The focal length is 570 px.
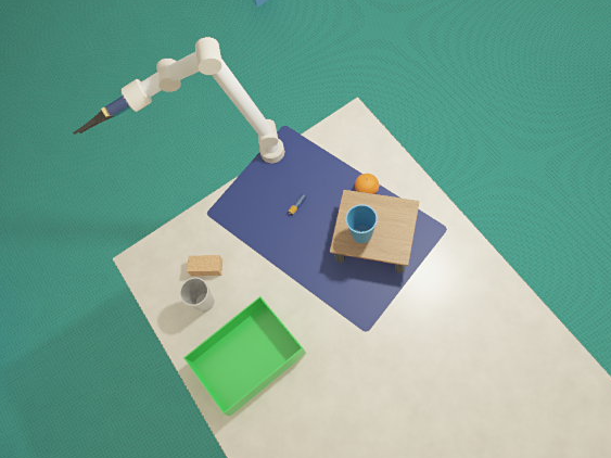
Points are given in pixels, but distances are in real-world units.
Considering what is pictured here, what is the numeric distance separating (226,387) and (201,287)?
273mm

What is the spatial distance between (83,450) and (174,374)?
46.7cm

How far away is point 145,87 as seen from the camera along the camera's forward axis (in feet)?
4.610

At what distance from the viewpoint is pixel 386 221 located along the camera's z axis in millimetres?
1488

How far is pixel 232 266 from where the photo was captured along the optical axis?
1.579 m

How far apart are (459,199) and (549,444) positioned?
4.290 feet

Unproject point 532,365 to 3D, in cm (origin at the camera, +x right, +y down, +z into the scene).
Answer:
(54.7, 33.0, 139.8)

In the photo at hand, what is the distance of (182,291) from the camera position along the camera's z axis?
1466 millimetres

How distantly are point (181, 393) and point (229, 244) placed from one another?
954 millimetres

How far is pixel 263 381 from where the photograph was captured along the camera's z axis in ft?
4.526

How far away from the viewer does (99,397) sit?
2296 millimetres

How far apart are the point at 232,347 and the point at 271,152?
568 mm

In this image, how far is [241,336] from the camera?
1.495 metres

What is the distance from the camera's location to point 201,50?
1.266 m

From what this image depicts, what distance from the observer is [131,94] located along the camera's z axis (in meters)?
1.395

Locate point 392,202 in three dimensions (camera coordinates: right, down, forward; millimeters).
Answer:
(224, -68, 1507)

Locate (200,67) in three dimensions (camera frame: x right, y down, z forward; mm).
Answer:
(-233, -354, 1274)
